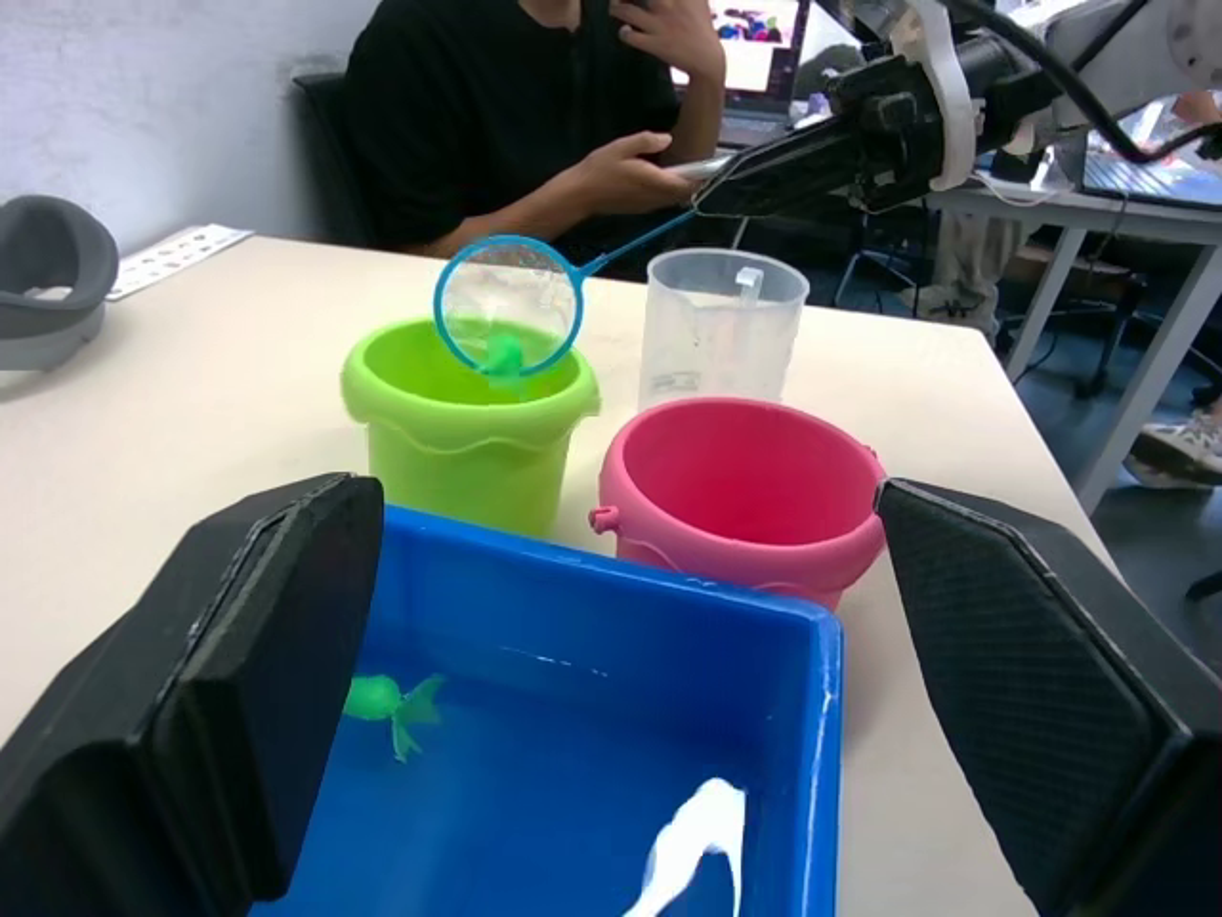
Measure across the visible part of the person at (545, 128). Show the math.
Real size ≈ 44.9 cm
Endpoints: (344, 128), (720, 128)
Size in the image = 720 - 344 = 376 px
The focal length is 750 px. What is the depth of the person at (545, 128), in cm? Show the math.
Distance = focal length · real size / size in the image = 750 · 44.9 / 376 = 89.6 cm
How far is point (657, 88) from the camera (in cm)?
94.6
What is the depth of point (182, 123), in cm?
75.6
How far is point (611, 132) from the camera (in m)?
0.946
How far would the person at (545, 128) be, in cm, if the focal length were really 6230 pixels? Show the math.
Distance = focal length · real size / size in the image = 6230 · 44.9 / 376 = 744.0 cm
